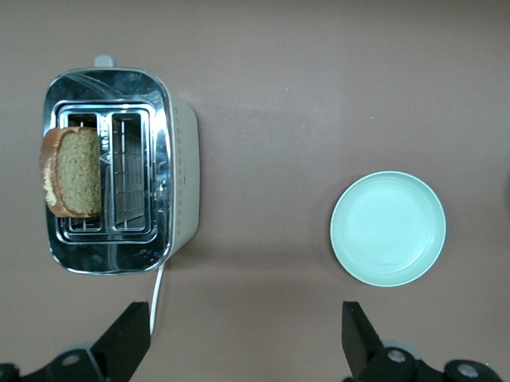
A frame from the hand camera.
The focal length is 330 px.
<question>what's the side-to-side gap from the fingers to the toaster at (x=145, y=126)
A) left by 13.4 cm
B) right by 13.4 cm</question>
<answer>A) left by 13.4 cm</answer>
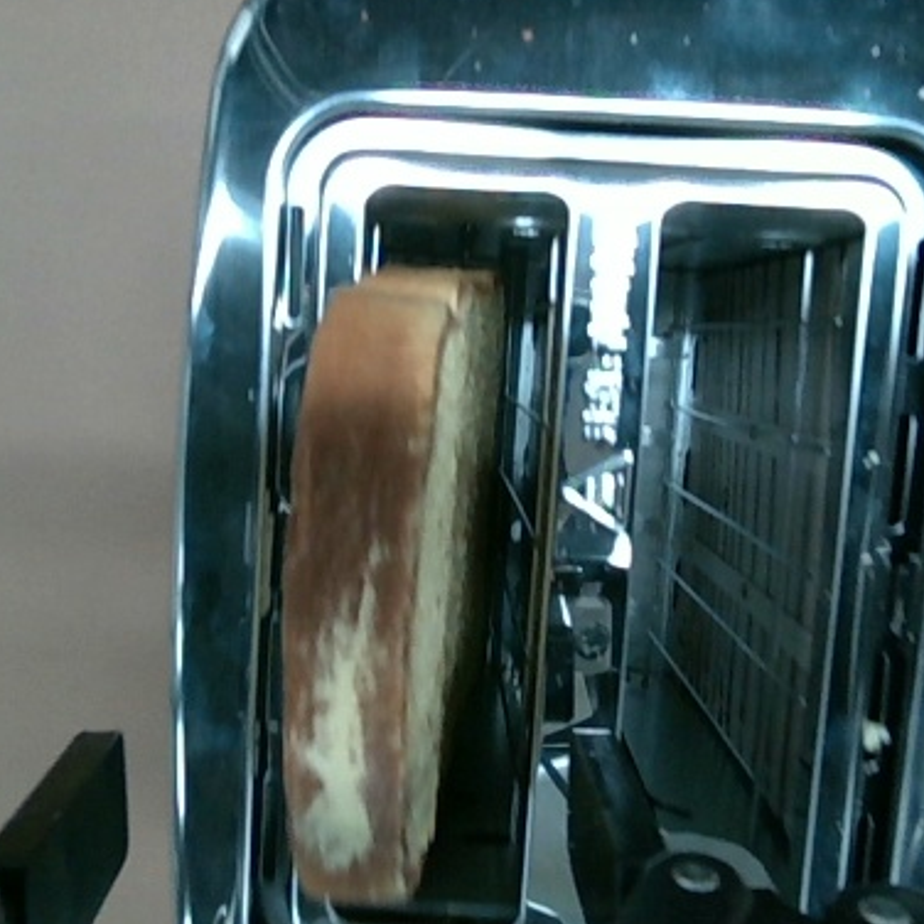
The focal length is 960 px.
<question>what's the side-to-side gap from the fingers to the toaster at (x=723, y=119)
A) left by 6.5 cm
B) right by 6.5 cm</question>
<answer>B) right by 6.5 cm</answer>
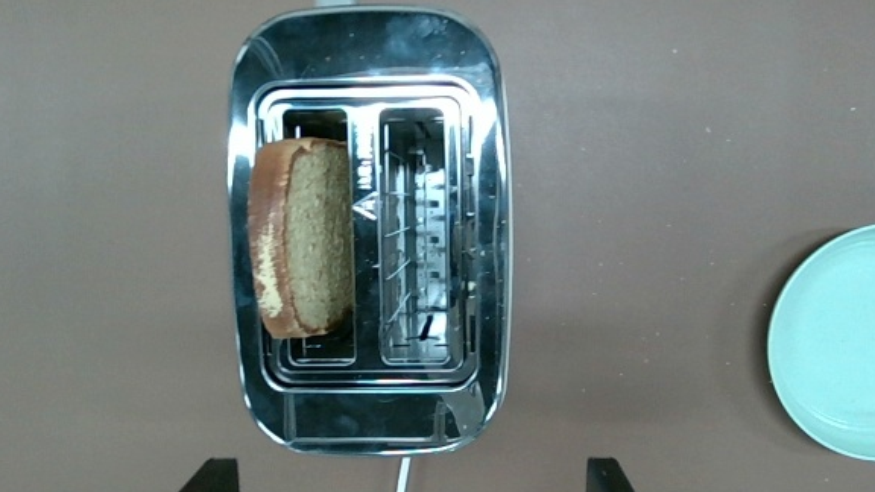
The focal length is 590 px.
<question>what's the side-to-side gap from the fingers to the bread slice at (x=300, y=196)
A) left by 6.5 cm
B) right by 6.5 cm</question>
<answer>A) left by 6.5 cm</answer>
